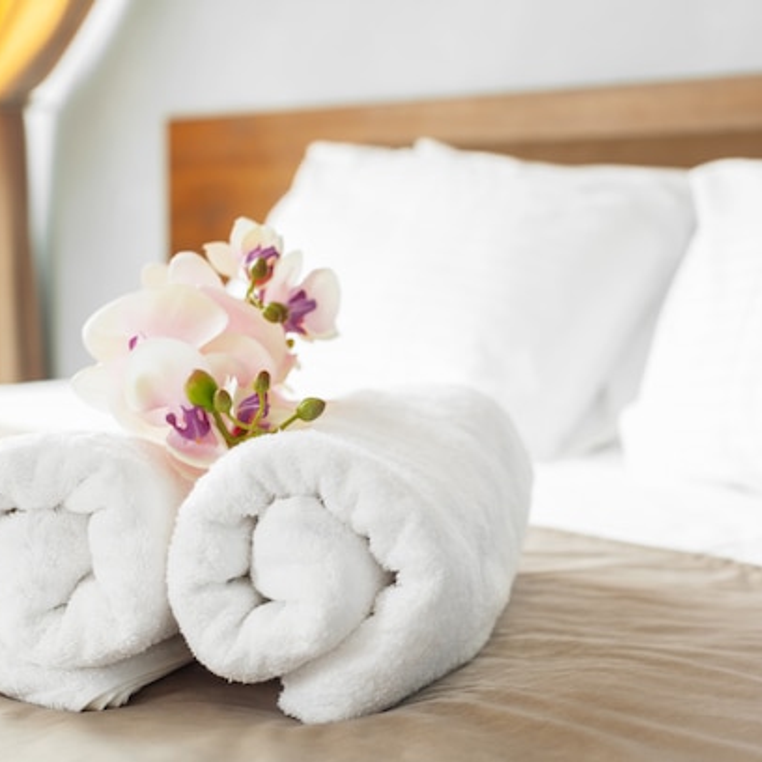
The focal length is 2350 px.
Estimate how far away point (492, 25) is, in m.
4.27
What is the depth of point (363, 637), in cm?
187.7
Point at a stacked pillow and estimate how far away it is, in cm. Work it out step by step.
Position in the image: (488, 279)
Edge pixels: (268, 219), (656, 309)
Size in the image = √((656 − 268)² + (309 − 219)²) = 398 px
True size ≈ 58.0 cm
Distance from the camera = focal length × true size / size in the image = 2350 × 58.0 / 398 = 342.5 cm
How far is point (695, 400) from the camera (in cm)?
297.2
